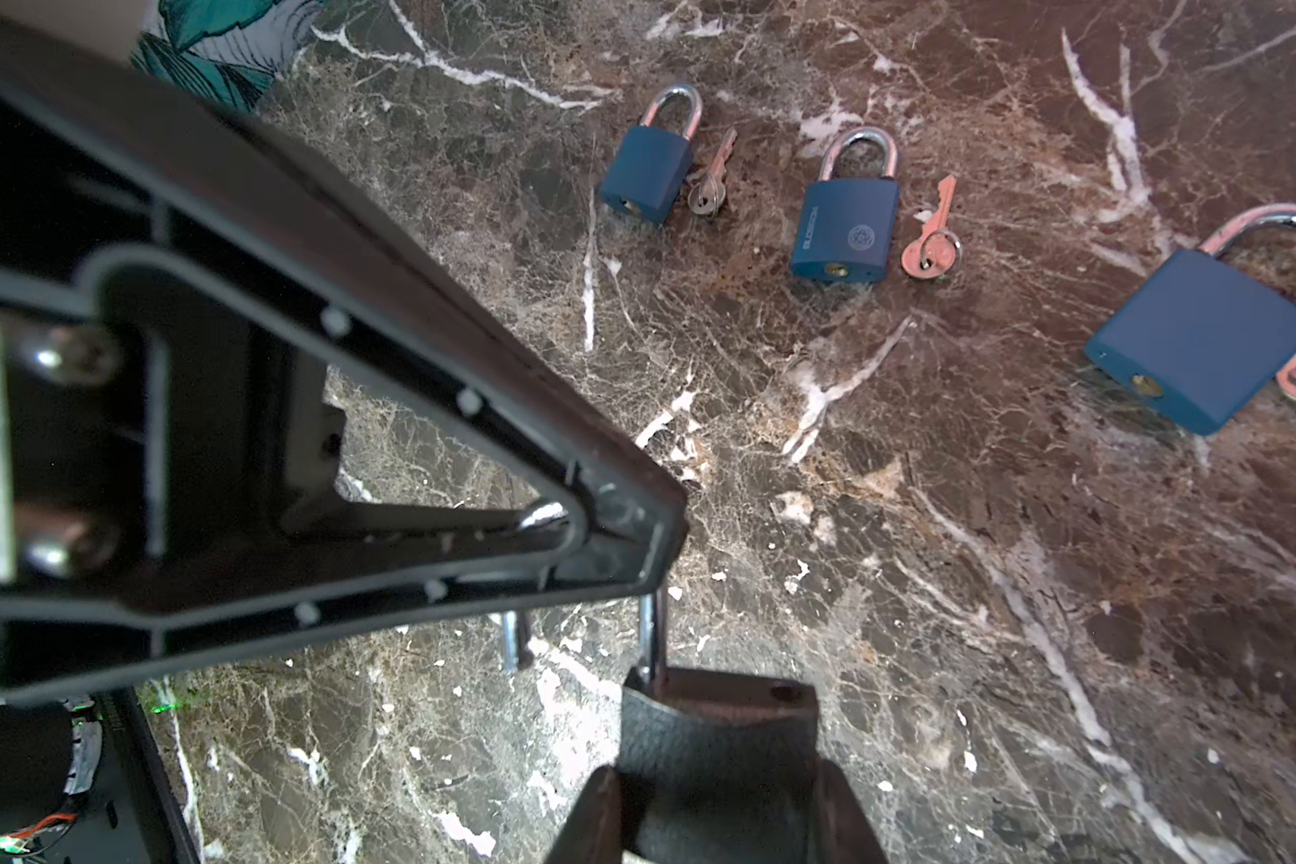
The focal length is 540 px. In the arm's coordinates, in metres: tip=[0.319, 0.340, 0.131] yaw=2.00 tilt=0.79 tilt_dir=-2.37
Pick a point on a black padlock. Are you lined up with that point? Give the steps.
Black padlock: at (719, 737)
Going straight down, the gripper lands at: (702, 793)
Gap right in the picture ~ 0.006 m
Gap up in the picture ~ 0.010 m
Picture right, in the arm's axes = (cos(yaw), sin(yaw)) = (cos(2.00), sin(2.00)) = (-0.416, 0.909)
Picture up, in the arm's axes = (-sin(yaw), cos(yaw)) = (-0.909, -0.416)
Move = gap right * picture right + gap up * picture up = 0.006 * (-0.416, 0.909) + 0.010 * (-0.909, -0.416) = (-0.012, 0.001) m
Target = tip + move = (0.319, 0.340) + (-0.012, 0.001) = (0.307, 0.341) m
Length of the move = sqrt((-0.012)**2 + 0.001**2) = 0.012 m
Lined up (within 0.02 m)? 0.012 < 0.02, so yes
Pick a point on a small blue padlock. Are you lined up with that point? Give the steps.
Small blue padlock: at (648, 174)
Going straight down, the gripper lands at: (702, 793)
Gap right in the picture ~ -0.056 m
Gap up in the picture ~ 0.222 m
Picture right, in the arm's axes = (cos(yaw), sin(yaw)) = (cos(2.00), sin(2.00)) = (-0.416, 0.909)
Picture up, in the arm's axes = (-sin(yaw), cos(yaw)) = (-0.909, -0.416)
Move = gap right * picture right + gap up * picture up = -0.056 * (-0.416, 0.909) + 0.222 * (-0.909, -0.416) = (-0.179, -0.143) m
Target = tip + move = (0.319, 0.340) + (-0.179, -0.143) = (0.140, 0.197) m
Length of the move = sqrt((-0.179)**2 + (-0.143)**2) = 0.229 m
Lined up (within 0.02 m)? 0.229 >= 0.02, so no
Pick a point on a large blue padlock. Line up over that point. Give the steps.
Large blue padlock: at (1202, 350)
Going straight down, the gripper lands at: (702, 793)
Gap right in the picture ~ 0.134 m
Gap up in the picture ~ 0.105 m
Picture right, in the arm's axes = (cos(yaw), sin(yaw)) = (cos(2.00), sin(2.00)) = (-0.416, 0.909)
Picture up, in the arm's axes = (-sin(yaw), cos(yaw)) = (-0.909, -0.416)
Move = gap right * picture right + gap up * picture up = 0.134 * (-0.416, 0.909) + 0.105 * (-0.909, -0.416) = (-0.151, 0.078) m
Target = tip + move = (0.319, 0.340) + (-0.151, 0.078) = (0.168, 0.418) m
Length of the move = sqrt((-0.151)**2 + 0.078**2) = 0.170 m
Already lined up (within 0.02 m)? 0.170 >= 0.02, so no
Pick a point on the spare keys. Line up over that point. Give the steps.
Spare keys: at (931, 238)
Going straight down, the gripper lands at: (702, 793)
Gap right in the picture ~ 0.062 m
Gap up in the picture ~ 0.167 m
Picture right, in the arm's axes = (cos(yaw), sin(yaw)) = (cos(2.00), sin(2.00)) = (-0.416, 0.909)
Picture up, in the arm's axes = (-sin(yaw), cos(yaw)) = (-0.909, -0.416)
Move = gap right * picture right + gap up * picture up = 0.062 * (-0.416, 0.909) + 0.167 * (-0.909, -0.416) = (-0.178, -0.013) m
Target = tip + move = (0.319, 0.340) + (-0.178, -0.013) = (0.141, 0.327) m
Length of the move = sqrt((-0.178)**2 + (-0.013)**2) = 0.178 m
Already lined up (within 0.02 m)? 0.178 >= 0.02, so no
